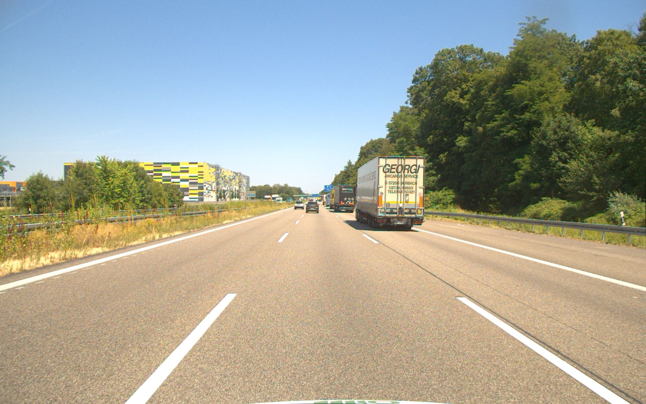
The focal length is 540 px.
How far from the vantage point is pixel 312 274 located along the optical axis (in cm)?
1125

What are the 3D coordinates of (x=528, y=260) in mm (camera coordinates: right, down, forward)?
(5431, 1607, 14751)

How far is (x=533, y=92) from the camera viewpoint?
68.0 meters

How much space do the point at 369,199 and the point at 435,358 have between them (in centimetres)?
2957

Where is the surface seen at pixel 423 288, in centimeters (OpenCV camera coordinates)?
(168, 152, 965)

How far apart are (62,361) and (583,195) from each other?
49103 mm

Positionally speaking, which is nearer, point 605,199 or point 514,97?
point 605,199

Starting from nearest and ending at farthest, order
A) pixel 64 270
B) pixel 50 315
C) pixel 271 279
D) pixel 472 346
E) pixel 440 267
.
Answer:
pixel 472 346
pixel 50 315
pixel 271 279
pixel 64 270
pixel 440 267

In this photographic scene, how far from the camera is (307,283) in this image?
998cm

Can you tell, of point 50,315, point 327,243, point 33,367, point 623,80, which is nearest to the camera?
point 33,367

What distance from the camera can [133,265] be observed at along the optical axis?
12.6 metres

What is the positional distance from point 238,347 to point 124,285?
465cm

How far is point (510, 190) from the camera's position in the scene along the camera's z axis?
69.7 m

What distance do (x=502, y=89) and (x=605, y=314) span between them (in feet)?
231

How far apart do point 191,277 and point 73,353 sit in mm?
5248

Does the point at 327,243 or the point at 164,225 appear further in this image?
the point at 164,225

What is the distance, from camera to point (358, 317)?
7150mm

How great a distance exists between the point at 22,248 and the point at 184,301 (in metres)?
6.91

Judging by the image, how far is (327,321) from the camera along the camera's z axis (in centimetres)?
691

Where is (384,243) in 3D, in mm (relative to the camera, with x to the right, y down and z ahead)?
(2066, 1580, 19924)

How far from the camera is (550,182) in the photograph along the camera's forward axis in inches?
2488

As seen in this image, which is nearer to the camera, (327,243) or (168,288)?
(168,288)

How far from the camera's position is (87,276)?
10587 mm
